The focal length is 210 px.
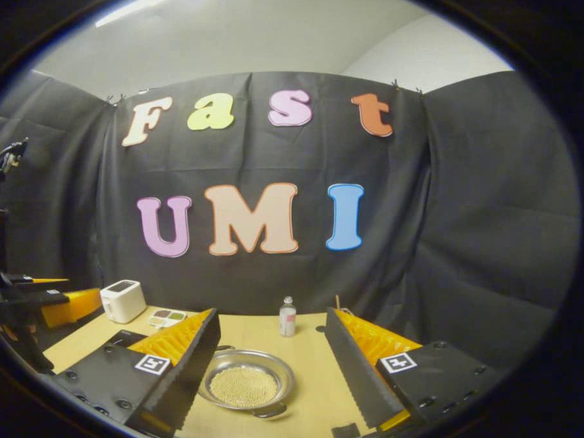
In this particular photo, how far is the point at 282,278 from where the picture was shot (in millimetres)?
841

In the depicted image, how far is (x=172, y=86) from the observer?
0.643m

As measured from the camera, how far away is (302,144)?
2.801ft

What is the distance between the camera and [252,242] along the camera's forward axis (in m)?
0.816

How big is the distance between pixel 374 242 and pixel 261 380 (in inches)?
29.96

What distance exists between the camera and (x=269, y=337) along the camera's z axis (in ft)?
1.920

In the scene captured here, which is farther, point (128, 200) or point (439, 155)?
point (439, 155)

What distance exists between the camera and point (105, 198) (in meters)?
0.642

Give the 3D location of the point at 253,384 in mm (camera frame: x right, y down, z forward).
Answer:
(-81, 450, 345)

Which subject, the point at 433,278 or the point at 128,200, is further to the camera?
the point at 433,278

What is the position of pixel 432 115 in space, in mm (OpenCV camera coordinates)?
(809, -667, 840)

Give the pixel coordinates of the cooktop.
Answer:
(124, 338)

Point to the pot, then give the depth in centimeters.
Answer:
[247, 382], 34.7 centimeters

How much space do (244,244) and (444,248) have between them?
89.0 centimetres

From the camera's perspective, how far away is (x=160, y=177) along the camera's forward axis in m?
0.700

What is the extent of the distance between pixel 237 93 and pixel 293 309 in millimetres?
1032

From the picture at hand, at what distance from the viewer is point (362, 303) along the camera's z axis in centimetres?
89.8

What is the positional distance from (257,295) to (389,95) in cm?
138.1
